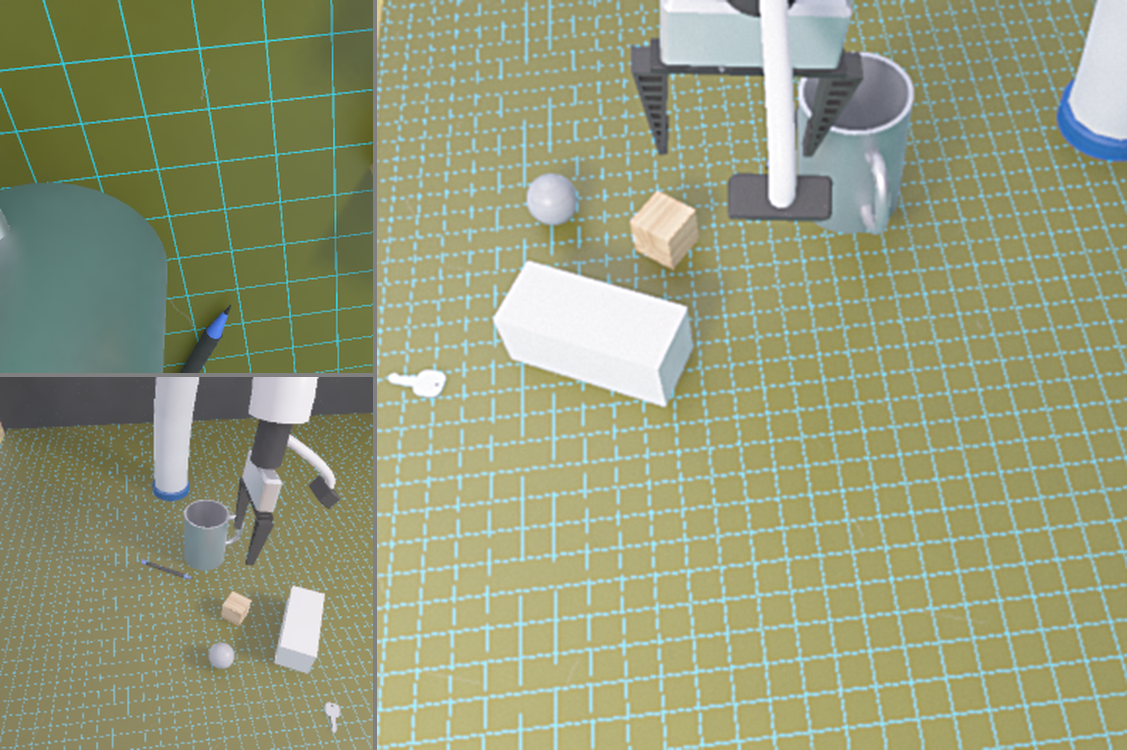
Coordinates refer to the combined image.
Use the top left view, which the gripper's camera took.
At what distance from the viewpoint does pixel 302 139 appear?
216mm

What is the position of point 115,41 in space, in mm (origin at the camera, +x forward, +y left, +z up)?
(197, 22, 46)

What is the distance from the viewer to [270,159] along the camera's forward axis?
0.726 feet

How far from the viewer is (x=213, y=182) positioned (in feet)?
0.745

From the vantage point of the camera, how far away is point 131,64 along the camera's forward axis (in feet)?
0.661

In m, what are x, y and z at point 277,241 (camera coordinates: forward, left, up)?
(0.244, -0.037, -0.023)

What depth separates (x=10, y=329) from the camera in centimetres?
16.9

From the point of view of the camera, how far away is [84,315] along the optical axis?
180 mm

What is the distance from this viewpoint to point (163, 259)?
0.790 feet

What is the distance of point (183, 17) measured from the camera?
0.192 metres
